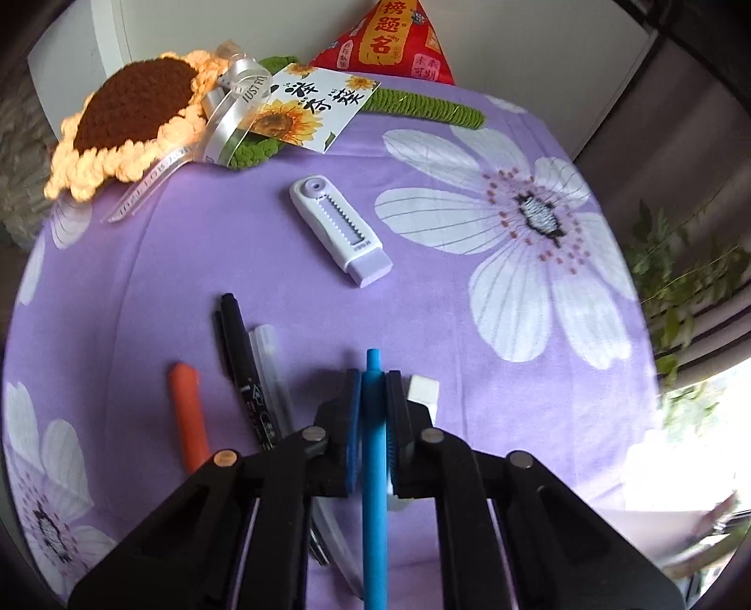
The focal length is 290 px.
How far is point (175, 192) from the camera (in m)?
0.154
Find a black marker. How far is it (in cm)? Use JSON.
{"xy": [244, 366], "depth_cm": 11.7}
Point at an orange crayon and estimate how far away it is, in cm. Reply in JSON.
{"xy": [189, 417], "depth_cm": 10.1}
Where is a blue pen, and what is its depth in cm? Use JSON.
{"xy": [374, 469], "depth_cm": 10.5}
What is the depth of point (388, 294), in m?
0.149
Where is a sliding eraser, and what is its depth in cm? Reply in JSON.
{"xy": [340, 230], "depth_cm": 14.3}
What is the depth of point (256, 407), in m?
0.110
